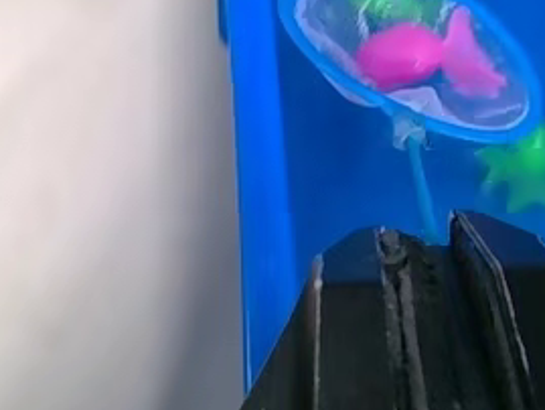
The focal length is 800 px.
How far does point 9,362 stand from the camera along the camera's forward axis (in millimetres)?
220

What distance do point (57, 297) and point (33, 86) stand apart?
77 millimetres

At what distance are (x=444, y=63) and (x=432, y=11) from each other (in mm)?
17

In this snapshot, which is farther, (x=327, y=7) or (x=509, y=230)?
(x=327, y=7)

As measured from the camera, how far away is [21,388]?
0.710ft

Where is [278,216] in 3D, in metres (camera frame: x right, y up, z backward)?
(0.002, -0.002, -0.164)

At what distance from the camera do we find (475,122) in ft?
0.670

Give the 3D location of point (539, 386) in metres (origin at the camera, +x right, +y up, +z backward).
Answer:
(0.021, -0.014, -0.060)

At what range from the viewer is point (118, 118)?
0.854 ft

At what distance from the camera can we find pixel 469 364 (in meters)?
0.066

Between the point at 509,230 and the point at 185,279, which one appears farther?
the point at 185,279

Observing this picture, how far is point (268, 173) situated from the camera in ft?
0.560

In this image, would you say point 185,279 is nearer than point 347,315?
No

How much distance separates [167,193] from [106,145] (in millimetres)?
27

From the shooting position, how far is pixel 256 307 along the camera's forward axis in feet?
0.489

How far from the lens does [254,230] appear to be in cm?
16.1

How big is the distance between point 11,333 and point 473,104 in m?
0.138

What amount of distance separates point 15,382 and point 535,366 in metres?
0.182

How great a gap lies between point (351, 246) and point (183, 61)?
0.660 ft

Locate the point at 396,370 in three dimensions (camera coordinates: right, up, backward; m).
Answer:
(0.010, -0.013, -0.063)

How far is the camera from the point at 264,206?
0.545 ft
